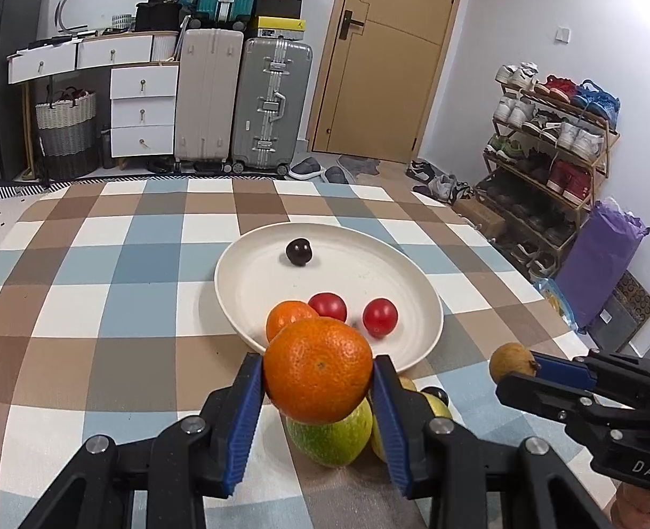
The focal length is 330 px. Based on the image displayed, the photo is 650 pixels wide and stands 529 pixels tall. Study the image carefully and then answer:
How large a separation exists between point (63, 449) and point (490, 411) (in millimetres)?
356

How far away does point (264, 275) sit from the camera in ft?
1.130

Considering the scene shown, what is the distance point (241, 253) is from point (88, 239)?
0.685ft

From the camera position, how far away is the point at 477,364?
12.10 inches

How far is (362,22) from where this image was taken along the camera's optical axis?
2025 mm

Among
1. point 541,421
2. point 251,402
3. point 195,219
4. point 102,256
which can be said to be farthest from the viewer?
point 195,219

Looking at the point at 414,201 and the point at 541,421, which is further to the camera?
the point at 414,201

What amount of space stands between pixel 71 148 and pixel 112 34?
70.0cm

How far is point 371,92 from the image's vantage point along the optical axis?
7.815 feet

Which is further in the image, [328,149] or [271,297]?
[328,149]

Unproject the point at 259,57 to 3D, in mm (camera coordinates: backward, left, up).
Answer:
(-1492, 342, 1116)

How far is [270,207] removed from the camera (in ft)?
1.598

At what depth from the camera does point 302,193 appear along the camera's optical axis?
552 mm

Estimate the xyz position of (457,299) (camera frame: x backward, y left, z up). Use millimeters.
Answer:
(-398, -172, -44)

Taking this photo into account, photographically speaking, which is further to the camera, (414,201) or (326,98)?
(326,98)

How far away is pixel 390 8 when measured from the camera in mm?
2002

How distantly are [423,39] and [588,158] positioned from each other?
5.898 ft

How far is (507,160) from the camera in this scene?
168.3 cm

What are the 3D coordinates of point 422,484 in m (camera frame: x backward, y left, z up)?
(-0.061, -0.023, -0.050)

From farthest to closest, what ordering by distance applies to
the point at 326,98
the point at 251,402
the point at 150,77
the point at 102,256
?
the point at 326,98
the point at 150,77
the point at 102,256
the point at 251,402

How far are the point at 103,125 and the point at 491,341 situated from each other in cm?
217.6

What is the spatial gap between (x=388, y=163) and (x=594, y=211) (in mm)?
1801

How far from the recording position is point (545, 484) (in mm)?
47
